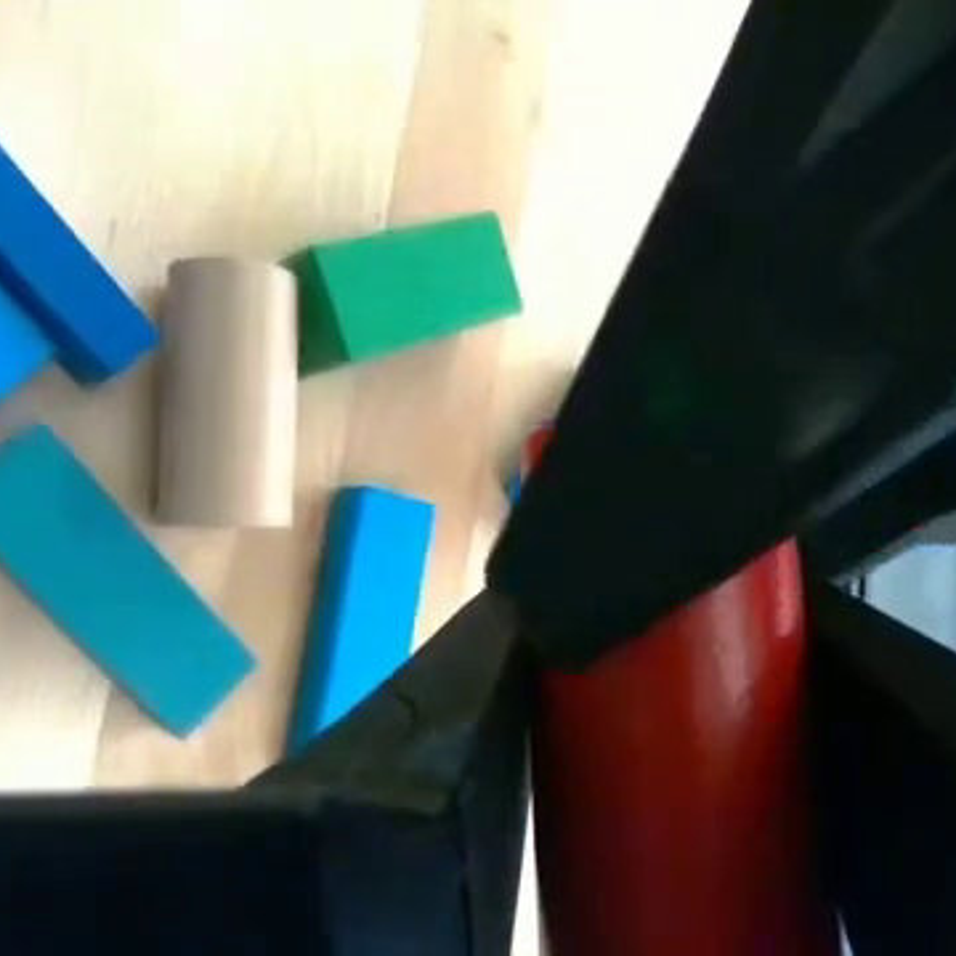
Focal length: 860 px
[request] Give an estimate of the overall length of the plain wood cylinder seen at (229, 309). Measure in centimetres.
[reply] around 6.0 centimetres
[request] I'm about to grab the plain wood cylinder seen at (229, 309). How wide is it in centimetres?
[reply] I'd estimate 3.0 centimetres.
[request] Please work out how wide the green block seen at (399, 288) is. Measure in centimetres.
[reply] It measures about 2.9 centimetres.
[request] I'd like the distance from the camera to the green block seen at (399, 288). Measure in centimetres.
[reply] About 22.4 centimetres from the camera.
